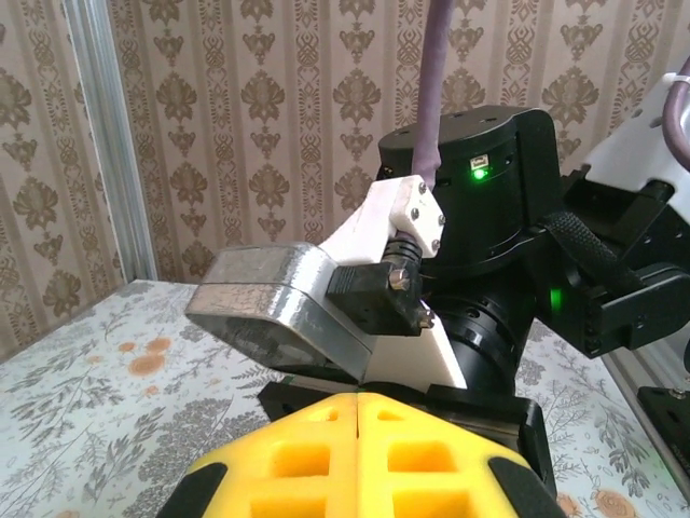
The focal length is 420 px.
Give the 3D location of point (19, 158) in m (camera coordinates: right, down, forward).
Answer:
(-0.431, -0.133, 0.545)

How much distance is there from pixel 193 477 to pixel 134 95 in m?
0.74

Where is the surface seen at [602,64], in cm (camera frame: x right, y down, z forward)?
(32.0, -24.7, 52.5)

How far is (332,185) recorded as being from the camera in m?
0.65

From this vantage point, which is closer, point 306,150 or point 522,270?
point 522,270

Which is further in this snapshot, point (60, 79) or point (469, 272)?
point (60, 79)

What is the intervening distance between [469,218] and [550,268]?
55 mm

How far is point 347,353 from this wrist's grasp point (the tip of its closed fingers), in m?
0.02

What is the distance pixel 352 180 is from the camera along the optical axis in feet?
2.10

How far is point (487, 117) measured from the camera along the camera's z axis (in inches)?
6.81

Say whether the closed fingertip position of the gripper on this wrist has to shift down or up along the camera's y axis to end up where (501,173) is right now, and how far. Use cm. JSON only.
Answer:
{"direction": "up", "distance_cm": 6.8}

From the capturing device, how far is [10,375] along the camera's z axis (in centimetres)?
47.7

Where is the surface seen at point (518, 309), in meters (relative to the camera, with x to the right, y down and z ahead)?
(0.077, 0.022, 0.190)

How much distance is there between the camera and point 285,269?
0.10 m

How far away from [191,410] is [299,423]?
0.40m

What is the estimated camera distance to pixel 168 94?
64.8cm

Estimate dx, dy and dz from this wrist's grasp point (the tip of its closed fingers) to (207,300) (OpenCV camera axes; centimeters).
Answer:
(-3.9, -2.4, 1.6)

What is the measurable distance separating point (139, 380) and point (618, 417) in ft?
1.66

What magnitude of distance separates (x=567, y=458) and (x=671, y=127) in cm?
29.5

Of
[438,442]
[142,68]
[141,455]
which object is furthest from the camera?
[142,68]

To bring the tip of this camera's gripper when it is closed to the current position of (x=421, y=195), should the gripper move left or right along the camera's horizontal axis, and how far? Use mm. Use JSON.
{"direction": "right", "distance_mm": 19}

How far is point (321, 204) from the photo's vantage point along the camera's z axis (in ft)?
2.18

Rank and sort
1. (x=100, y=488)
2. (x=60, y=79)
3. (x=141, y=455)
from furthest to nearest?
(x=60, y=79) > (x=141, y=455) > (x=100, y=488)

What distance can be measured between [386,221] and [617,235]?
0.449ft

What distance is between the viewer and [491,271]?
7.02 inches

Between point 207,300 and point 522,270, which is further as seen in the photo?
point 522,270

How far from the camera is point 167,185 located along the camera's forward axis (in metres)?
0.71
